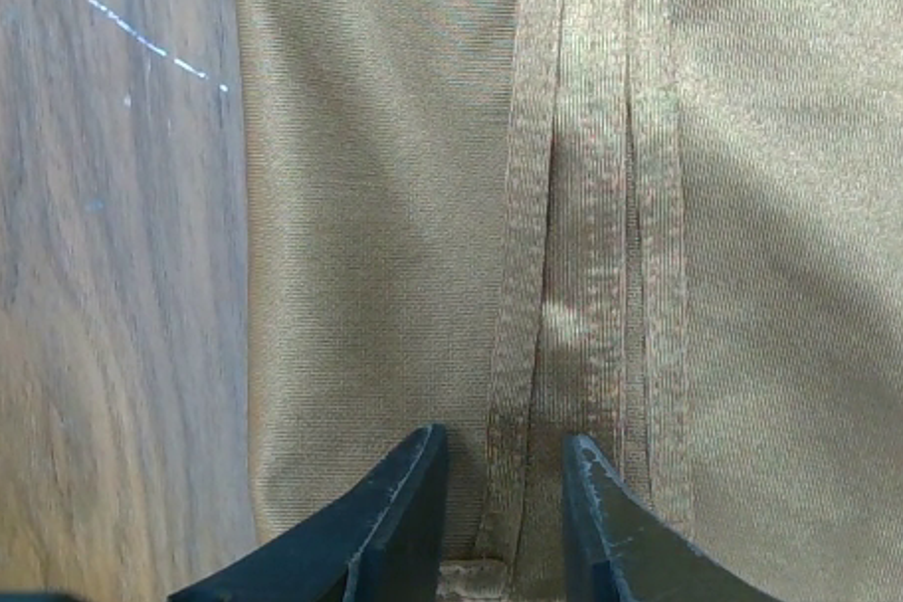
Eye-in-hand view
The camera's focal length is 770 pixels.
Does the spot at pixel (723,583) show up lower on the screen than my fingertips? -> yes
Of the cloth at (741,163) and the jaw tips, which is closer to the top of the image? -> the cloth at (741,163)
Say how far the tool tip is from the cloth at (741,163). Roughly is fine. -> approx. 7 centimetres
